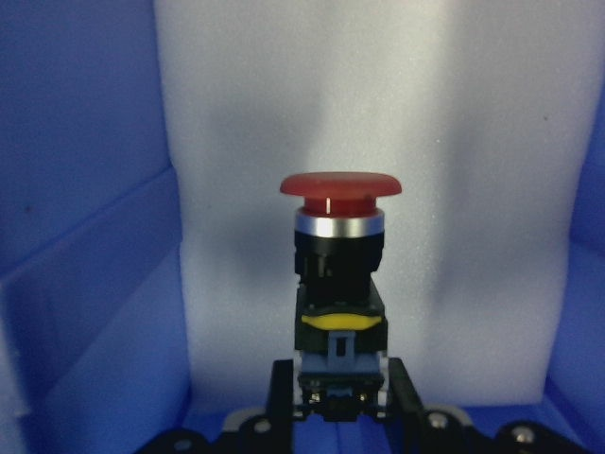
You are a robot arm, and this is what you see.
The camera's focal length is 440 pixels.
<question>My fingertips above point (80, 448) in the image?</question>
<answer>Yes.</answer>
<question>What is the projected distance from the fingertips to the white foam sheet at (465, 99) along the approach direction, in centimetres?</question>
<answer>The white foam sheet at (465, 99): 2.6 cm.</answer>
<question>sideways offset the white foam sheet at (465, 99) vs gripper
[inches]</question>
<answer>2.0 in to the right or so.</answer>
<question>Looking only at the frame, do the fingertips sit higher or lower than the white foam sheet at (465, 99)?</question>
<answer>The fingertips are lower in the frame.</answer>
